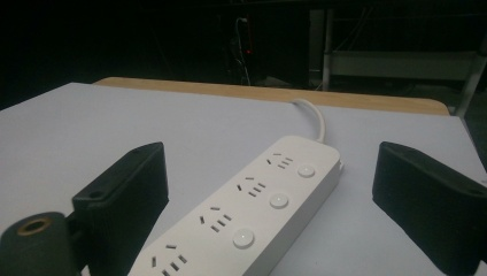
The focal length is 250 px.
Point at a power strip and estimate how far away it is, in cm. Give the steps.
Position in the image: (253, 209)
Edges: (219, 189), (277, 260)
Apparent span = sqrt((277 - 219)^2 + (260 - 189)^2) = 92 px
Actual span: about 7.2 cm
Distance = focal length * actual span / apparent span = 250 * 7.2 / 92 = 19.6 cm
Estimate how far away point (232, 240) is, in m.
0.172
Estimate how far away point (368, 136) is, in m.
0.309
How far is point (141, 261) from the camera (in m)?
0.166
